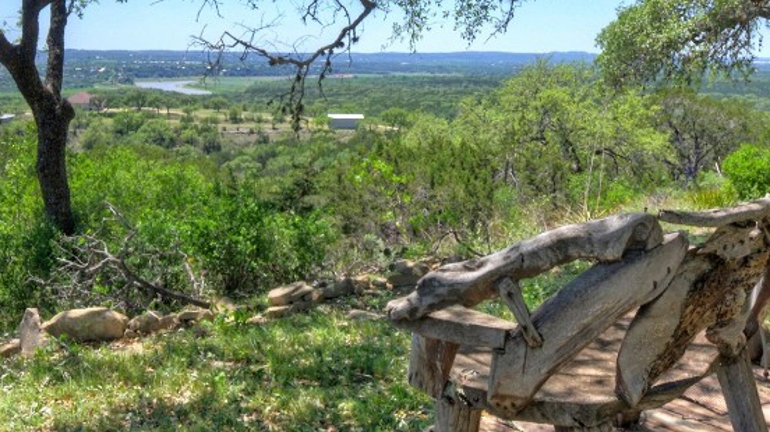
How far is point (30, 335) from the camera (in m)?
5.344
